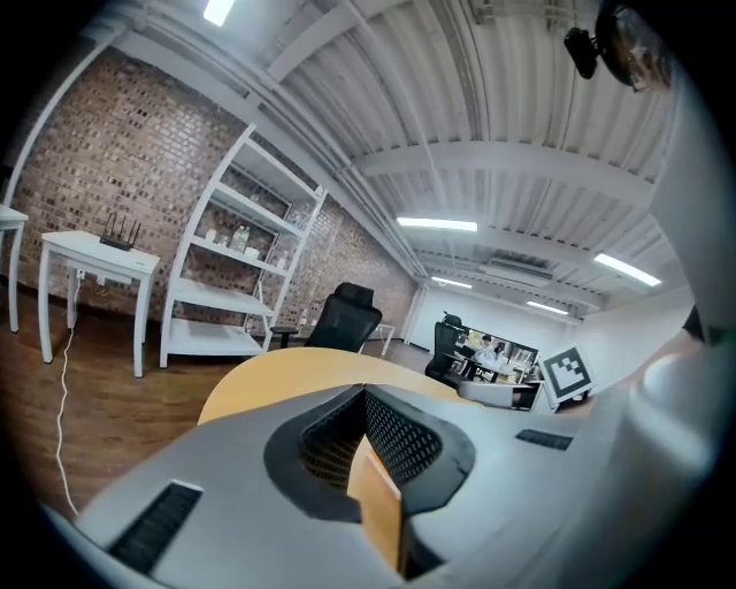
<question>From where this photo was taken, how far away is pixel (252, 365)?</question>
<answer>0.44 metres</answer>
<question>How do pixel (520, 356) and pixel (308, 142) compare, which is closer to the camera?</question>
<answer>pixel (308, 142)</answer>
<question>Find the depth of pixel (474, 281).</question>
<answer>4.80 metres</answer>
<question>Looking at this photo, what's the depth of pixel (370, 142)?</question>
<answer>1.84 metres</answer>
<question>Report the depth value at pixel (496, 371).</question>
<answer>1.83 metres</answer>
